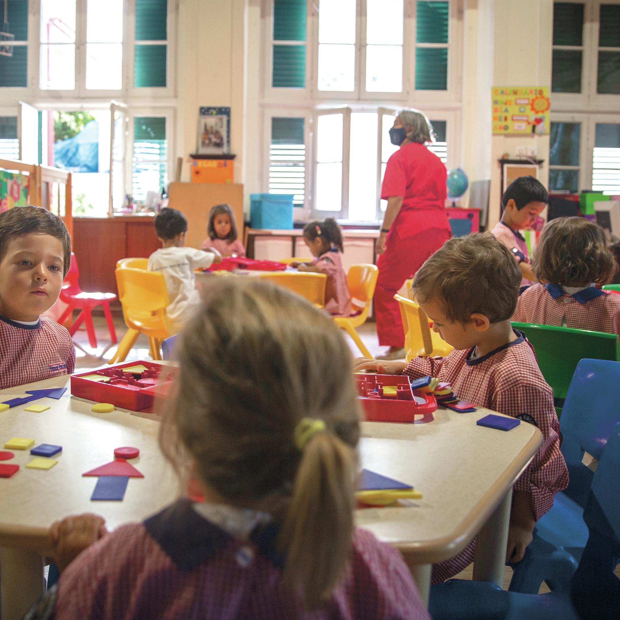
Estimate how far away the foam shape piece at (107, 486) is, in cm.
84.9
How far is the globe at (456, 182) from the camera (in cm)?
647.3
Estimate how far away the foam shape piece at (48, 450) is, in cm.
98.0
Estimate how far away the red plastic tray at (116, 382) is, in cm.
126.0
